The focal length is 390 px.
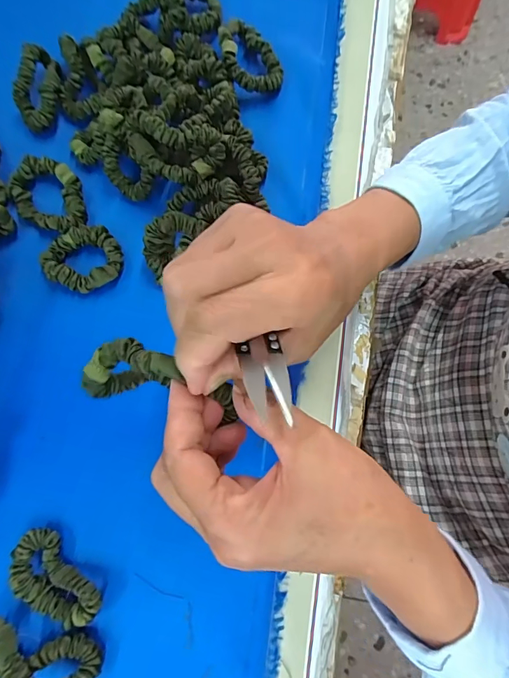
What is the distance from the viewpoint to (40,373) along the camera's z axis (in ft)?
1.041

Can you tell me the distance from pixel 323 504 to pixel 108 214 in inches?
12.59

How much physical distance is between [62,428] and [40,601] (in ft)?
0.384

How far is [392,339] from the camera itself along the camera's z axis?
17.17 inches

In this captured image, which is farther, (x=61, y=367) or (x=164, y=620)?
(x=61, y=367)

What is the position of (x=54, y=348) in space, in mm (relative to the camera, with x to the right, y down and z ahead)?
(-161, 8, 323)

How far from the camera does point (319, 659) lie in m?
0.265

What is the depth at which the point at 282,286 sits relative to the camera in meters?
0.171

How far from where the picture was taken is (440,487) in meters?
0.367

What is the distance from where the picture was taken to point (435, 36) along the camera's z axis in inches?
47.24

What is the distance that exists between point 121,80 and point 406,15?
0.934 ft

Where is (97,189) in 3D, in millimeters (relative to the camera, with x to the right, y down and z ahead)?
(-142, -135, 366)

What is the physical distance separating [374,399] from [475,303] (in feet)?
0.443

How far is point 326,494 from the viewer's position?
16.2 centimetres

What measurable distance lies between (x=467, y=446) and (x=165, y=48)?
441 millimetres

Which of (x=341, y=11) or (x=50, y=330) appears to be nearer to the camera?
(x=50, y=330)

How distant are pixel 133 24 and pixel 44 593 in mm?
466

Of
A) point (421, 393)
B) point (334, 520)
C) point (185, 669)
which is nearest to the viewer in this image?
point (334, 520)

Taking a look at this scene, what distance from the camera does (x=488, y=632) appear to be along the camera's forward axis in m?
0.173

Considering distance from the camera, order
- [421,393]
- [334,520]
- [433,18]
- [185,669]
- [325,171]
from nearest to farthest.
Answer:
[334,520] < [185,669] < [325,171] < [421,393] < [433,18]

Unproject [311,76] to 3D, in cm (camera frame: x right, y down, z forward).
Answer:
(5.4, -24.7, 37.7)

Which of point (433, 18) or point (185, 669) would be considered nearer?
point (185, 669)

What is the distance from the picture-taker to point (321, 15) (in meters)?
0.400
